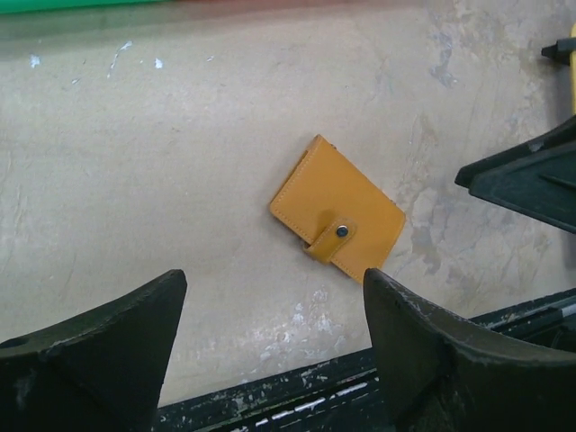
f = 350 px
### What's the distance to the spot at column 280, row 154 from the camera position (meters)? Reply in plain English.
From the viewpoint of this photo, the spot at column 280, row 154 is 0.273 meters away.

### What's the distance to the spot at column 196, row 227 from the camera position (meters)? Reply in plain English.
From the viewpoint of this photo, the spot at column 196, row 227 is 0.244 meters away.

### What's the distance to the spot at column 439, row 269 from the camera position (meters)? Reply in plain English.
From the viewpoint of this photo, the spot at column 439, row 269 is 0.334 meters away.

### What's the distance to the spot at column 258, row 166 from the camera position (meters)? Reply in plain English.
From the viewpoint of this photo, the spot at column 258, row 166 is 0.265 meters away.

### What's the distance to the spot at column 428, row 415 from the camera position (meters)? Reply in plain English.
From the viewpoint of this photo, the spot at column 428, row 415 is 0.081 meters away.

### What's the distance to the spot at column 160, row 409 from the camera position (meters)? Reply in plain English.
From the viewpoint of this photo, the spot at column 160, row 409 is 0.228 meters away.

